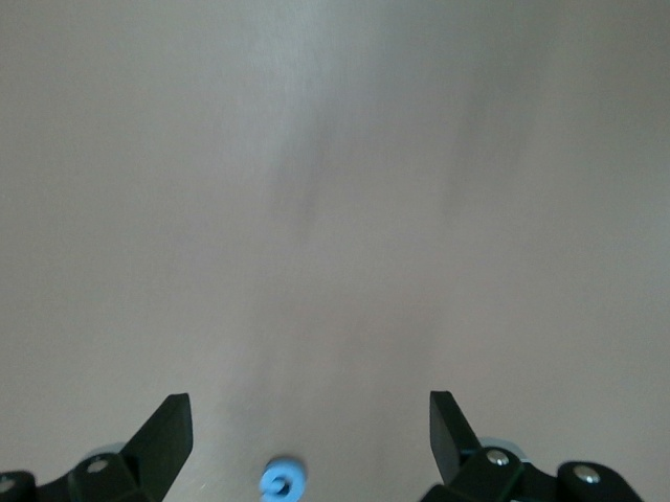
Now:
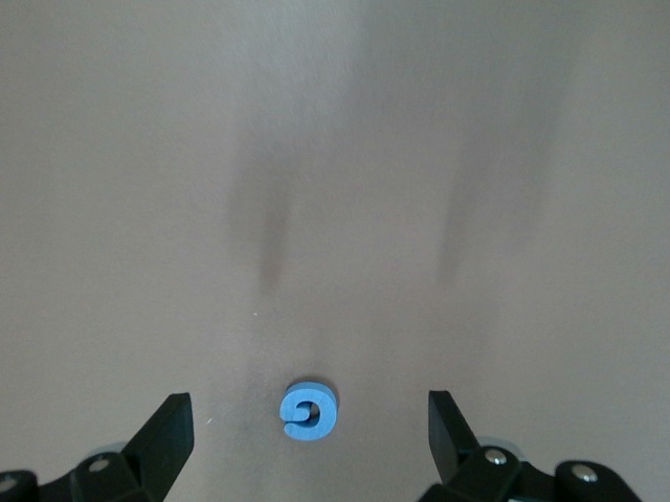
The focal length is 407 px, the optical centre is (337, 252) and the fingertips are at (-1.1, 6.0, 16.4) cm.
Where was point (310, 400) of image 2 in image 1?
[284, 476]
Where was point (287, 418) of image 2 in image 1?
[264, 490]
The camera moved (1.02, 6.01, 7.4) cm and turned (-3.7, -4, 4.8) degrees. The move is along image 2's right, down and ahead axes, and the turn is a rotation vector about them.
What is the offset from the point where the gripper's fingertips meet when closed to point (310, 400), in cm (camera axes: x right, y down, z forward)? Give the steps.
Match in image 1: (284, 476)
Lens distortion: small
Without the rotation = (284, 476) rotated by (3.7, 4, -4.8) degrees = (331, 444)
Parallax in y = 444 - 400 = 44 px
Pixels from centre = 444 - 252 = 192 px
Depth = (focal length × move down - pixels from centre × move ahead) / parallax = (407 × 6.01 - 192 × 7.4) / 44 = (2446.07 - 1420.8) / 44 = 1025.27 / 44 = 23.3 cm
Right of the camera = (x - centre x) × depth / focal length = (310 - 337) × 23.3 / 407 = -1.5 cm
Down from the camera = (y - centre y) × depth / focal length = (400 - 252) × 23.3 / 407 = 8.5 cm
Offset = (right, down, depth) - fingertips = (-1.5, 8.5, 23.3) - (-1.1, 6.0, 16.4) = (-0.4, 2.5, 6.9) cm
Between the fingers? no
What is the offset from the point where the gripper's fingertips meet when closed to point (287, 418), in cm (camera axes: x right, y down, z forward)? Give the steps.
Match in image 1: (264, 490)
Lens distortion: small
Without the rotation = (264, 490) rotated by (3.7, 4, -4.8) degrees = (313, 458)
Parallax in y = 458 - 418 = 40 px
Pixels from centre = 458 - 252 = 206 px
Depth = (focal length × move down - pixels from centre × move ahead) / parallax = (407 × 6.01 - 206 × 7.4) / 40 = (2446.07 - 1524.4) / 40 = 921.67 / 40 = 23.0 cm
Right of the camera = (x - centre x) × depth / focal length = (287 - 337) × 23.0 / 407 = -2.8 cm
Down from the camera = (y - centre y) × depth / focal length = (418 - 252) × 23.0 / 407 = 9.4 cm
Offset = (right, down, depth) - fingertips = (-2.8, 9.4, 23.0) - (-1.1, 6.0, 16.4) = (-1.7, 3.4, 6.6) cm
Between the fingers? no
